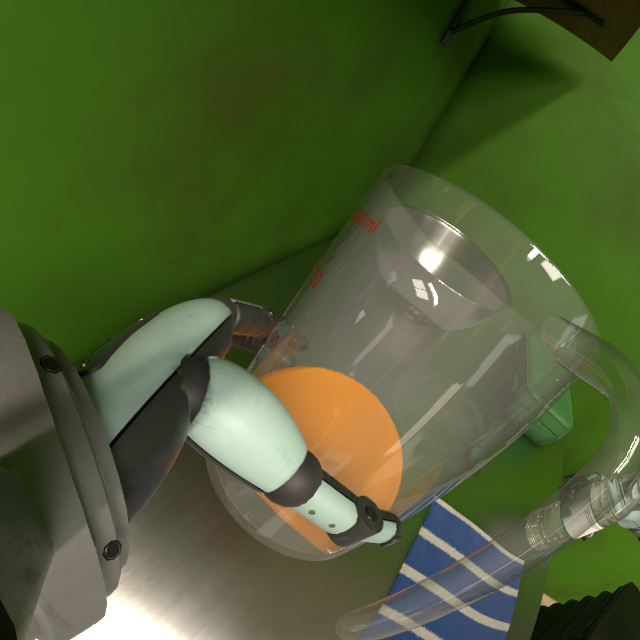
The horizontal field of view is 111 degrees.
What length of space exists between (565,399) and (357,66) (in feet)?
1.97

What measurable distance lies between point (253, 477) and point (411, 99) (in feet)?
1.89

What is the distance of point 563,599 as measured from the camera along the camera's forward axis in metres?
0.93

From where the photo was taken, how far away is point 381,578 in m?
0.25

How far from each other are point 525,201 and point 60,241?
0.77m

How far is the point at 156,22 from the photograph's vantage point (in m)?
0.12

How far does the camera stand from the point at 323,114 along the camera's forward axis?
1.060 feet

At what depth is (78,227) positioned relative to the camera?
0.19m

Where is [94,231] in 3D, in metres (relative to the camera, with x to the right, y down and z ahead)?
(-0.170, -0.067, 0.203)

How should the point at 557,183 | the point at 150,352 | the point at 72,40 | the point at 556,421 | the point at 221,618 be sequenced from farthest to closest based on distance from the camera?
the point at 557,183, the point at 556,421, the point at 221,618, the point at 72,40, the point at 150,352

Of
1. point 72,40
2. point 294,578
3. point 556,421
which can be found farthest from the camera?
point 556,421

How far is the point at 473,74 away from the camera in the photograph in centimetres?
51.1

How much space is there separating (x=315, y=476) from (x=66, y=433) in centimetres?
6.6

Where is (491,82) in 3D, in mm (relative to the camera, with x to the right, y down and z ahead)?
(359, -497, 500)

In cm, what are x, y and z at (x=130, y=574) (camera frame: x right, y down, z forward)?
(-14.8, 19.9, 17.3)

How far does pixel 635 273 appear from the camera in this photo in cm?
48.0

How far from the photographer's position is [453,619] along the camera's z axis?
226 millimetres

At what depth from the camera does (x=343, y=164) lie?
17.73 inches

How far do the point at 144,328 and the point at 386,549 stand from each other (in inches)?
12.51

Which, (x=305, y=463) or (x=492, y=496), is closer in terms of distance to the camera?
(x=305, y=463)

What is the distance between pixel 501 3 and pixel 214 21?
0.65 meters

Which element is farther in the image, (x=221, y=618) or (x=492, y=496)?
(x=492, y=496)

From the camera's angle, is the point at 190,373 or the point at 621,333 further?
the point at 621,333
